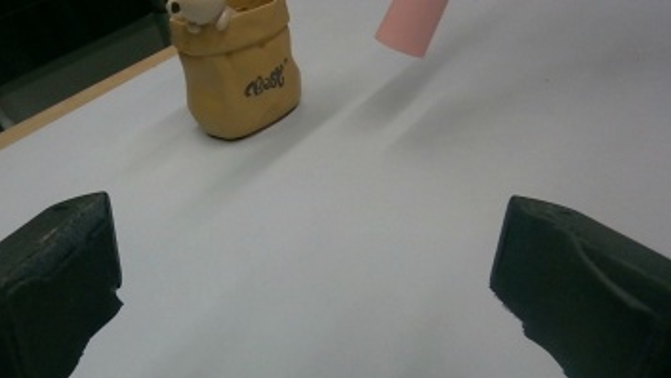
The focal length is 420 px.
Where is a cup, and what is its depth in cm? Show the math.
Location: (237, 67)
Edge pixels: (184, 73), (293, 54)
Apparent size = sqrt((293 - 184)^2 + (73 - 54)^2) = 111 px
Real size: about 7.5 cm
Distance = focal length * real size / apparent size = 420 * 7.5 / 111 = 28.4 cm
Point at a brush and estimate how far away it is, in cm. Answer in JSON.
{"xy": [412, 23], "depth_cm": 22.3}
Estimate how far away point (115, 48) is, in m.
1.678
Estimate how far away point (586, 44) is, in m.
0.301
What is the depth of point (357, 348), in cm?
16.0
